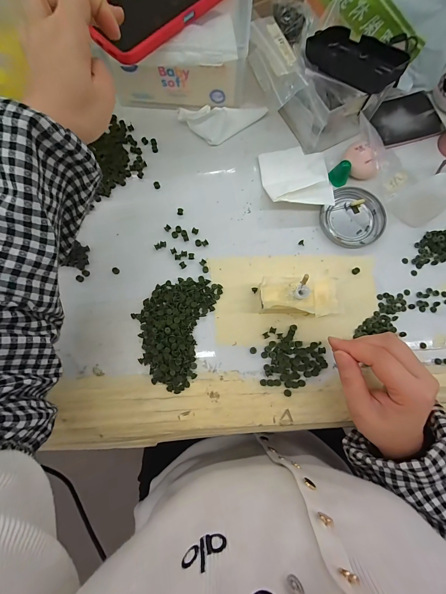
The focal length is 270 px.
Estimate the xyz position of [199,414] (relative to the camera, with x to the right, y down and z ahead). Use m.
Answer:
(-0.026, 0.129, 0.297)

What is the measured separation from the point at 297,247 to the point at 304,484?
0.246 metres

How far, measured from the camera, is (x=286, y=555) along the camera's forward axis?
0.172 metres

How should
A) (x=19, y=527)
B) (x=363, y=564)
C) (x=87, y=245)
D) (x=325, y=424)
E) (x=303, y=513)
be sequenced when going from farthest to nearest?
1. (x=87, y=245)
2. (x=325, y=424)
3. (x=303, y=513)
4. (x=363, y=564)
5. (x=19, y=527)

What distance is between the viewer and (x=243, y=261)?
33.4cm

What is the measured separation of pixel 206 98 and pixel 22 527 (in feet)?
1.485

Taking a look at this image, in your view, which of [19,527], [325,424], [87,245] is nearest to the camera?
[19,527]

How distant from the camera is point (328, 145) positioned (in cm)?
37.1

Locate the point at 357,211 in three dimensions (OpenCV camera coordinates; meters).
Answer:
(0.172, -0.109, 0.347)

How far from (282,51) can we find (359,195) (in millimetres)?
186

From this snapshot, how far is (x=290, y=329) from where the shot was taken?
0.312 m

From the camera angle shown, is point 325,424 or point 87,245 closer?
point 325,424

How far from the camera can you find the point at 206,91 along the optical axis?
349 millimetres

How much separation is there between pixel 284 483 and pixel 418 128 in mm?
458

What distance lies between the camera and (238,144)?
364mm

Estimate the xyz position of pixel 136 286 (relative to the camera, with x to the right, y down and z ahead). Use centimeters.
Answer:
(-10.4, -1.3, 32.6)

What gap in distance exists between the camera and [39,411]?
8.15 inches

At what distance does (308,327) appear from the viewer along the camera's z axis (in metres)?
0.317

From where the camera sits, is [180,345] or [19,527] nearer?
[19,527]

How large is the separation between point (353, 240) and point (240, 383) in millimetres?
222

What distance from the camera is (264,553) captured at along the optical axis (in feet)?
0.560

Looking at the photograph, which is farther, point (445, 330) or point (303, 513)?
point (445, 330)

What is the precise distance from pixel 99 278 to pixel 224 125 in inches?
10.00
